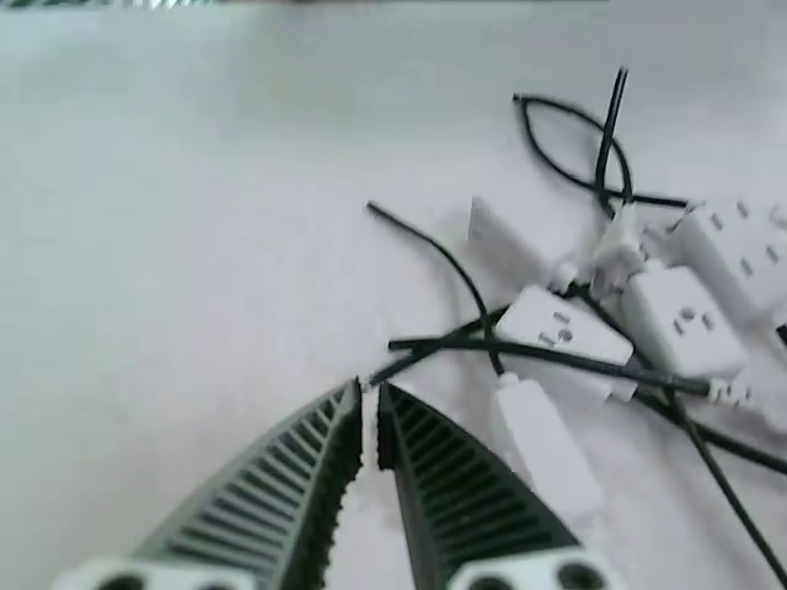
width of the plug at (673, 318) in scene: 3.0 cm
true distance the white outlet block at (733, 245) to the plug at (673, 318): 4.8 cm
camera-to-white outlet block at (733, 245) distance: 21.6 cm
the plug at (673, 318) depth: 19.6 cm
